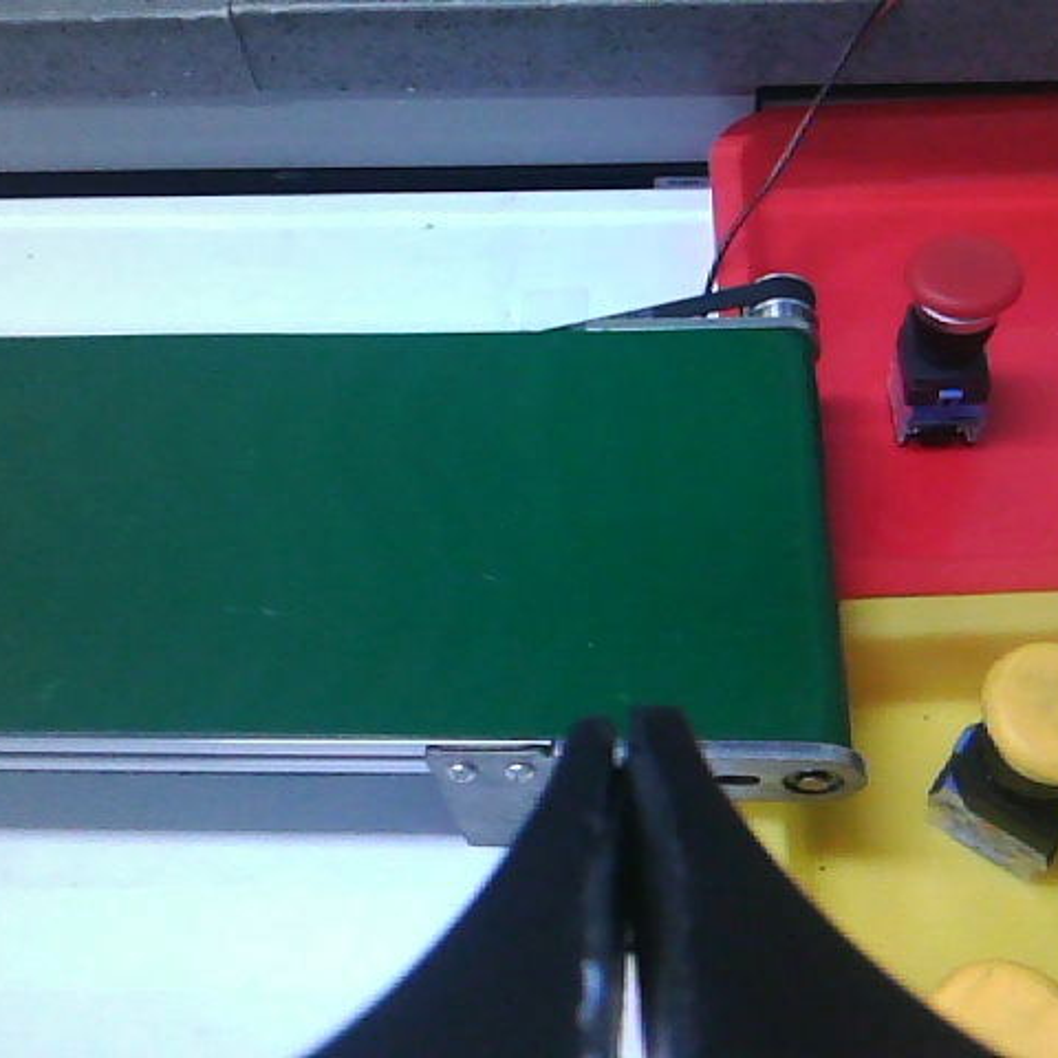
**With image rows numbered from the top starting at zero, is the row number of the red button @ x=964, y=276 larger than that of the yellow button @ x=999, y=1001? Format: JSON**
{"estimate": "no"}

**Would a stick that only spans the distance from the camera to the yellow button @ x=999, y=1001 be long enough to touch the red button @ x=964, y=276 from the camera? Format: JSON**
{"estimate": "no"}

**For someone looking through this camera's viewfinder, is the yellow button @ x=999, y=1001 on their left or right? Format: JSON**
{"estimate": "right"}

